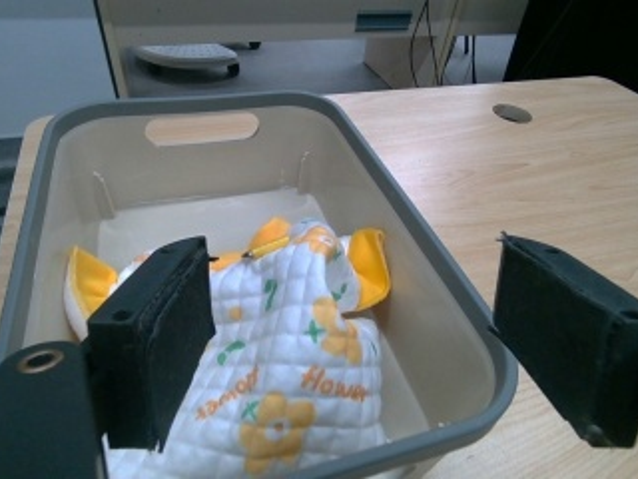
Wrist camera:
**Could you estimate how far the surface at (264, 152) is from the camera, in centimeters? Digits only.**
34.9

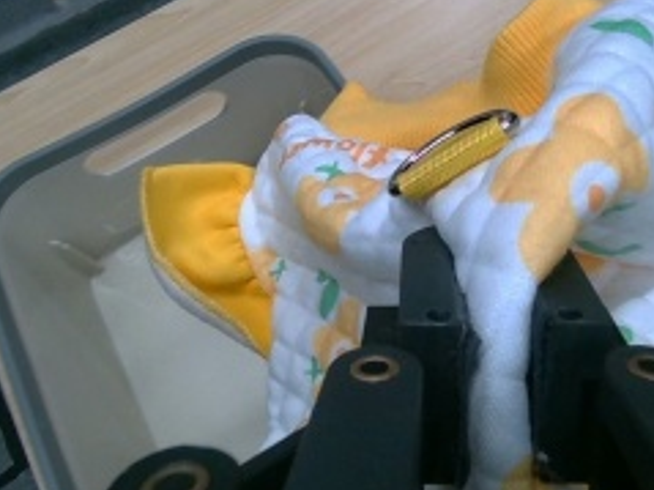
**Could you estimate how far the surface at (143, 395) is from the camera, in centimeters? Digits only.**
34.9

